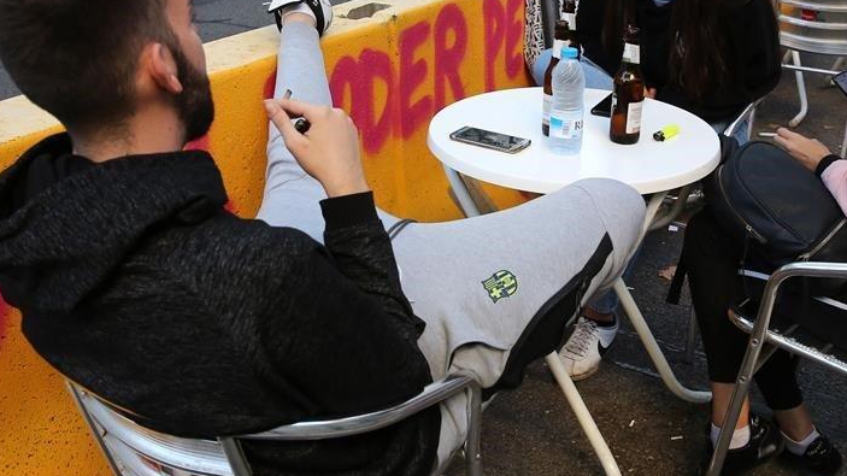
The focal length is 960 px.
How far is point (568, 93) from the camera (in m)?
2.57
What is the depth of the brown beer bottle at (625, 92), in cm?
264.5
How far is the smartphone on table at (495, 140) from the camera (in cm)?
262.3
